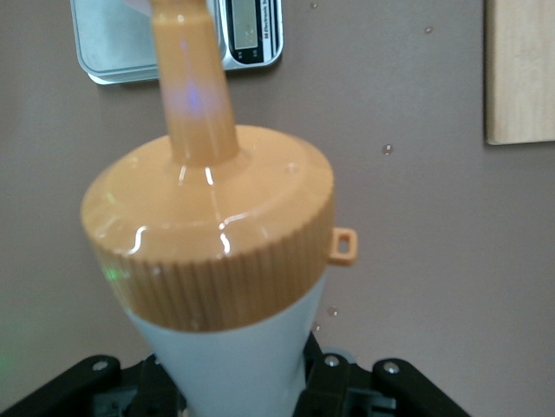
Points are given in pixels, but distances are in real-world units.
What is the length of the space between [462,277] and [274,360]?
28.6cm

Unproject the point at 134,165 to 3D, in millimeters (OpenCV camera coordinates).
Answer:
(-46, -14, 106)

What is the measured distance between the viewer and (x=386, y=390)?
0.102m

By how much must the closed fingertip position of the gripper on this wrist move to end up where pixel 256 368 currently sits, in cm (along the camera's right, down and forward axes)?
(0.4, -1.1, -6.0)

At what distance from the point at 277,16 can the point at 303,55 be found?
0.042 m

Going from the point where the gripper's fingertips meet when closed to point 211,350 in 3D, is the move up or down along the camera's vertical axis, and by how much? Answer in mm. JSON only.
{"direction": "up", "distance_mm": 20}

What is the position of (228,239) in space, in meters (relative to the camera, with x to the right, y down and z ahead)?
(-0.012, 0.007, 0.081)

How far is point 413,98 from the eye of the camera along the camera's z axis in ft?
1.028

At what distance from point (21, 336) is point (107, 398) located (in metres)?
0.442

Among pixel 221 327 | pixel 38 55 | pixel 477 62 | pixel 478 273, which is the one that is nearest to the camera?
pixel 221 327

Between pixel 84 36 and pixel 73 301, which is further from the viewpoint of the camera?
pixel 73 301

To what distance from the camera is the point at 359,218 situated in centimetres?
33.7

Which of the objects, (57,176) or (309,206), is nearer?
(309,206)

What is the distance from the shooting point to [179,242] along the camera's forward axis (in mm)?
77

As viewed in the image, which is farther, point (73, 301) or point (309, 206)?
point (73, 301)

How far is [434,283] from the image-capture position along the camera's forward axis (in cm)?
33.4

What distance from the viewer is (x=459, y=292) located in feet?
1.085

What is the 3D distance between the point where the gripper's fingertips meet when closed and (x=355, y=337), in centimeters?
22.4

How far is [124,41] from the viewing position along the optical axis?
1.035 ft

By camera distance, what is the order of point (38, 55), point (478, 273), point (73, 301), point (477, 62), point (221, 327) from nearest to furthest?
point (221, 327)
point (477, 62)
point (478, 273)
point (38, 55)
point (73, 301)

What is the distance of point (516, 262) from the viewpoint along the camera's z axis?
318mm

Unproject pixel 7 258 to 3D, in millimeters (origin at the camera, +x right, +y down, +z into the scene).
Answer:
(-341, 61, 416)

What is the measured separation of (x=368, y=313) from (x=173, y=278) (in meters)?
0.309

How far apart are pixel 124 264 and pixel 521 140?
1.094ft

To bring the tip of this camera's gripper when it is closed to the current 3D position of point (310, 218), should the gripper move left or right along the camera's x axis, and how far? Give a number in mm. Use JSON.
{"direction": "right", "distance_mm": 20}

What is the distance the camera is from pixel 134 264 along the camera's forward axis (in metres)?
0.073

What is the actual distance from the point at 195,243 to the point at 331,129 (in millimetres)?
275
